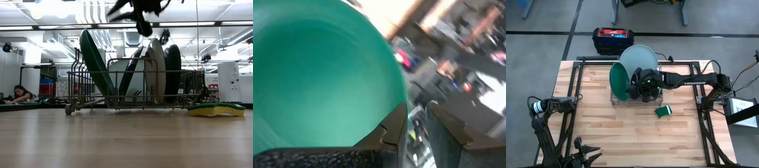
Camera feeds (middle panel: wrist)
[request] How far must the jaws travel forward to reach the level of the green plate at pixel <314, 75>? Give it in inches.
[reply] Around 3 inches to go.
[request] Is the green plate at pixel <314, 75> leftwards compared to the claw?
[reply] yes
